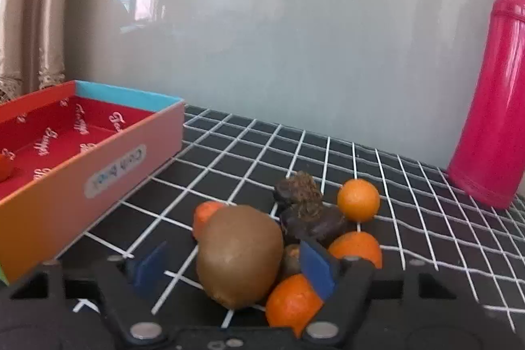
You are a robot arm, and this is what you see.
How wide does the brown kiwi at [239, 258] measure (mm)? A rough figure will do.
=> 46 millimeters
Distance of the box from the lens (mm)? A rough figure will do.
=> 127 millimeters
